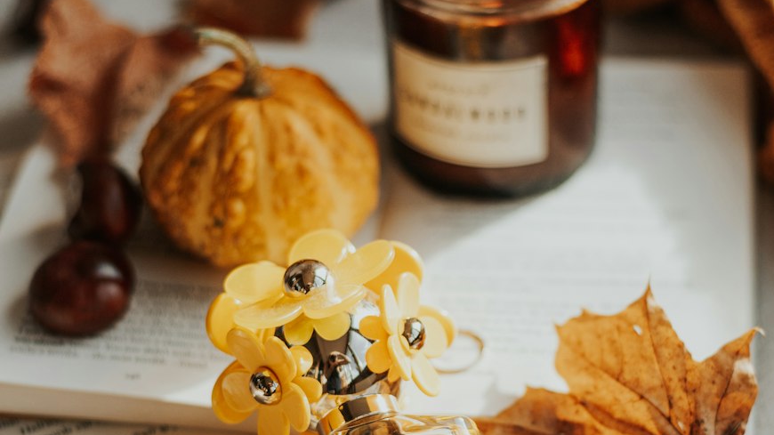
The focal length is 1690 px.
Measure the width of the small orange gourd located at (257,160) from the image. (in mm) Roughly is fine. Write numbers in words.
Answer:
seventy-two millimetres
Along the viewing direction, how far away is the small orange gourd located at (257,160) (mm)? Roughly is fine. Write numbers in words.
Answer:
five hundred thirteen millimetres
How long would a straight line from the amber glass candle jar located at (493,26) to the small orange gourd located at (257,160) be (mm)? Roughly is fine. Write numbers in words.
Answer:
eighty-three millimetres
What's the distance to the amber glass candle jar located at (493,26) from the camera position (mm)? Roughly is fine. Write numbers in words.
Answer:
five hundred twenty millimetres
